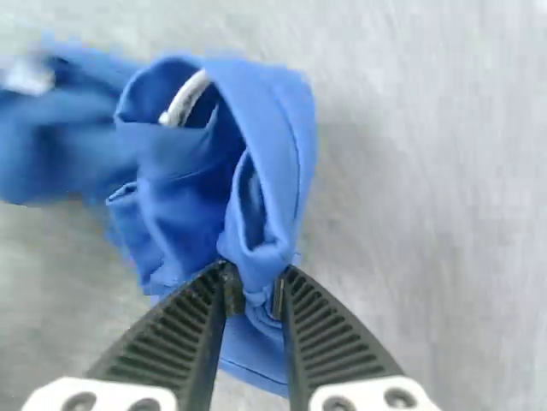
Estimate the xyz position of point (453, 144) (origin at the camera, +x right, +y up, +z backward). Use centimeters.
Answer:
(13.7, 4.3, -29.0)

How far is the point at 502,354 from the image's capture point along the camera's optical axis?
298mm

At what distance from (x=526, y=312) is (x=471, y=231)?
78 mm

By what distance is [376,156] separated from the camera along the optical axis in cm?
28.2

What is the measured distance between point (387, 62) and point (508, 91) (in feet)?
0.321

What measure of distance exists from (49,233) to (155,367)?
0.209m

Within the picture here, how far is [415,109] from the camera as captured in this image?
286 millimetres

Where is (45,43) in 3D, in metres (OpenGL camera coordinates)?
(-0.146, 0.103, -0.254)

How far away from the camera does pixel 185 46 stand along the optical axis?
0.866 feet

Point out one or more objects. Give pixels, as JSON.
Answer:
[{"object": "white neck tape", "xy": [184, 99]}, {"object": "blue shirt", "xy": [214, 163]}]

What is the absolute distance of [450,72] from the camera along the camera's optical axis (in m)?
0.289

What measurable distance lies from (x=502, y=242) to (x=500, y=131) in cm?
8.4

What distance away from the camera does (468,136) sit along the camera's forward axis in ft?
0.957

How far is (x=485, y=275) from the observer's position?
0.295 m

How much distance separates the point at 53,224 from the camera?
25.5cm
